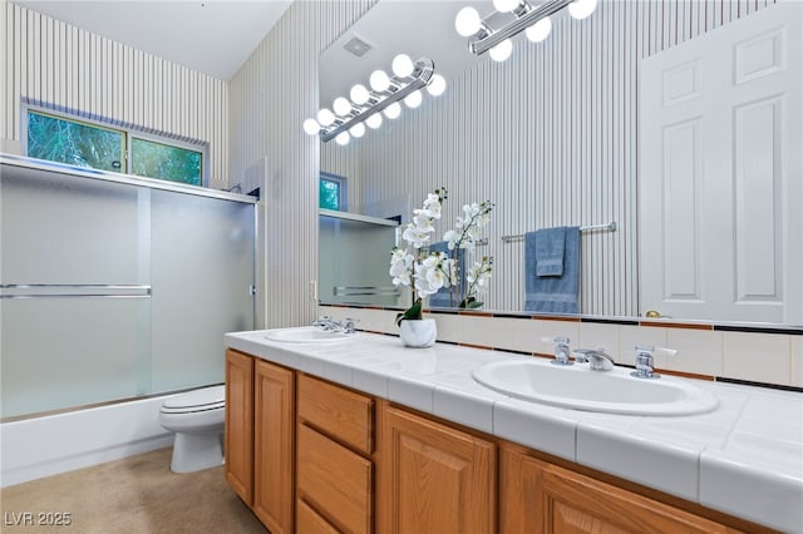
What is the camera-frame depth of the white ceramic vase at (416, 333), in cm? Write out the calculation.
Opposite edges: (399, 333), (437, 333)
Actual span across the view ~ 13.5 cm
Span in the image = 437 - 399 = 38 px
Focal length ~ 380 px
Depth = focal length * actual span / span in the image = 380 * 13.5 / 38 = 135.0 cm
